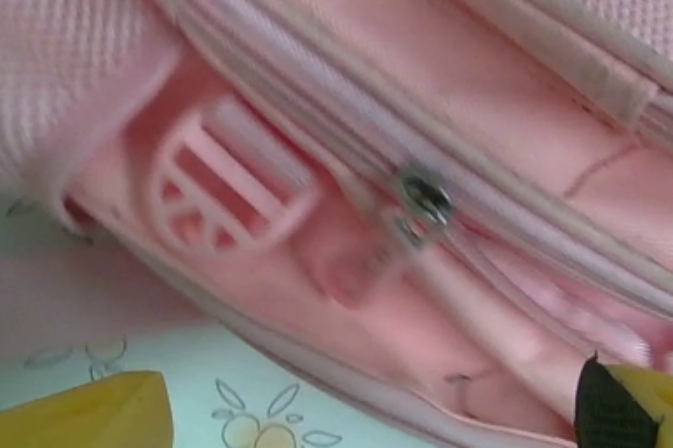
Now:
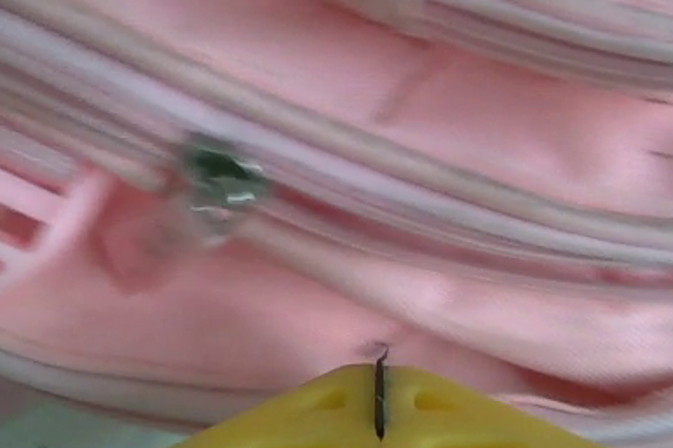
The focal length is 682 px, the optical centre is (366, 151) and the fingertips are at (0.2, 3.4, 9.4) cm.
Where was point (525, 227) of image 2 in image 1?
[664, 296]
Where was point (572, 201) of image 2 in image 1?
out of view
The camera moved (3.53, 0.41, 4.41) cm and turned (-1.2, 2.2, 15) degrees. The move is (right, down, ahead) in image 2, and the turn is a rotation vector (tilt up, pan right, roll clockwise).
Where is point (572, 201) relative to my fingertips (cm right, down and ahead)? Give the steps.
In image 1: out of view, so can't triangulate
Depth ≈ 9.5 cm
Right of the camera = (x - centre x) · depth / focal length = (572 - 366) · 9.5 / 682 = 2.9 cm
Down from the camera = (y - centre y) · depth / focal length = (201 - 151) · 9.5 / 682 = 0.7 cm
From the fingertips = (right, down, depth) - fingertips = (2.9, 0.7, 9.5) - (0.2, 3.4, 9.4) = (2.7, -2.7, 0.1) cm
If I closed now, would that point be between the fingertips? no
